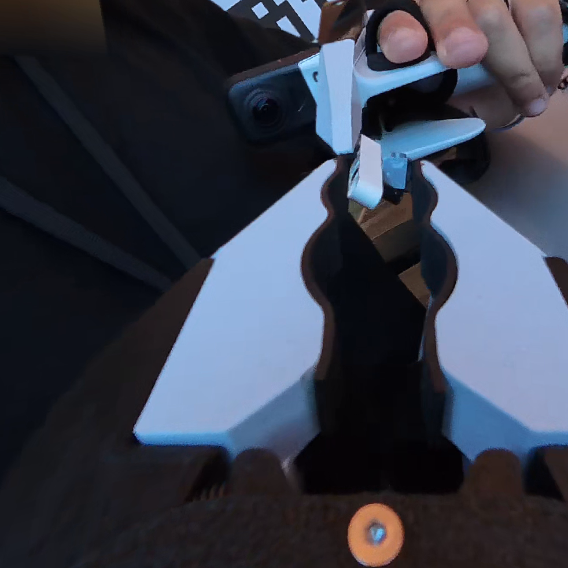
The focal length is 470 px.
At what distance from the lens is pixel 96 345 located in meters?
0.25

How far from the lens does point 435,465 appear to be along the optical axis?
19.8 centimetres

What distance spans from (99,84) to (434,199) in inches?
10.34

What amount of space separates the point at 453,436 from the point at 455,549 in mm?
25

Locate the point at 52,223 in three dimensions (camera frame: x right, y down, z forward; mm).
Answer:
(-106, -33, 251)

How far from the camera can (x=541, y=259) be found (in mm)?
85

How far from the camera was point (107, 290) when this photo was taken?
0.26 meters

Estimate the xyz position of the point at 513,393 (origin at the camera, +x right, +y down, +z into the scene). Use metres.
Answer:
(0.034, 0.016, 0.066)

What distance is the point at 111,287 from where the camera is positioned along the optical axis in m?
0.26

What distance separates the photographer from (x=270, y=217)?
0.355ft

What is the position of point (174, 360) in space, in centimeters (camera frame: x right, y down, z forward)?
(-1.6, 1.1, 8.2)

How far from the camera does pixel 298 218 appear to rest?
106 millimetres

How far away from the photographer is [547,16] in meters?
0.17

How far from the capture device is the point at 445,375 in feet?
0.23
